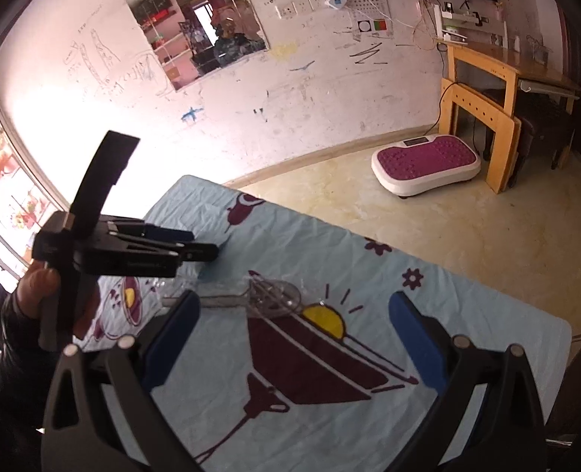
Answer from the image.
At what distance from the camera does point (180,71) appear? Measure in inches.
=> ~36.3 inches
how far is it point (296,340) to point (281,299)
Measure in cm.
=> ~3.7 centimetres
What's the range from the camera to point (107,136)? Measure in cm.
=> ~11.3 centimetres
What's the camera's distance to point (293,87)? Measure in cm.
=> ~110.1 centimetres
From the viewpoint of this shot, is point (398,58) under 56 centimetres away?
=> No
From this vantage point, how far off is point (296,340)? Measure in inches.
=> ~6.4 inches
